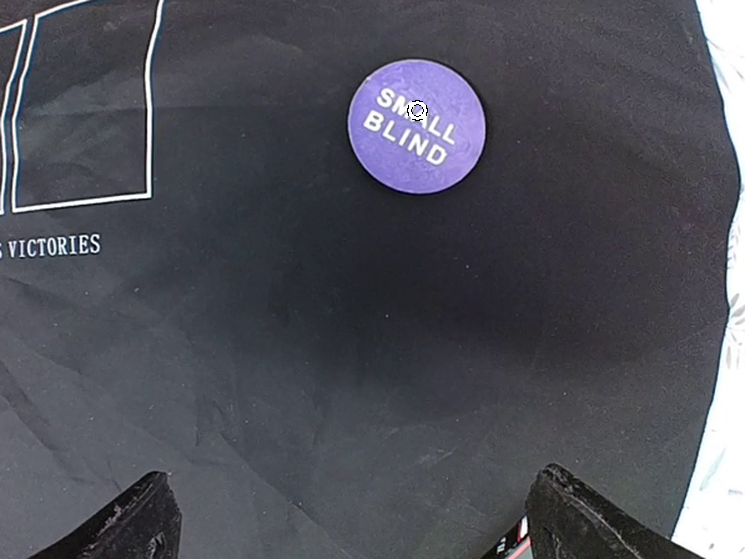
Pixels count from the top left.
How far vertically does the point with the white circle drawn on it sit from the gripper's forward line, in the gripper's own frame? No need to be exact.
up: 8 cm
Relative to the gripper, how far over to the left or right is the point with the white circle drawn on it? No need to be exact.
right: 2 cm
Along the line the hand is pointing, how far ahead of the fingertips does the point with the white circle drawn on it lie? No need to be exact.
8 cm
